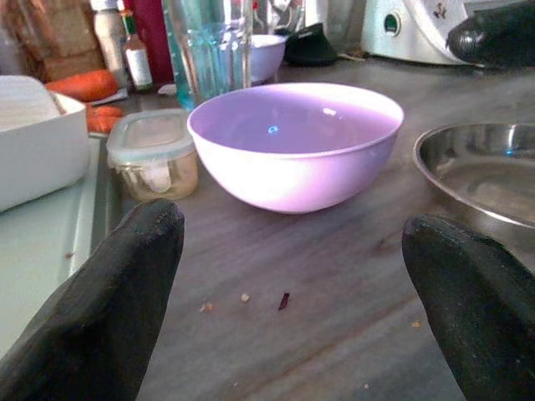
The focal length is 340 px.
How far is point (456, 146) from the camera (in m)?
0.263
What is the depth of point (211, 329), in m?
0.160
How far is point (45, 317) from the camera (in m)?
0.057
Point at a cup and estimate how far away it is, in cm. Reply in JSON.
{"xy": [212, 29], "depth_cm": 32.3}
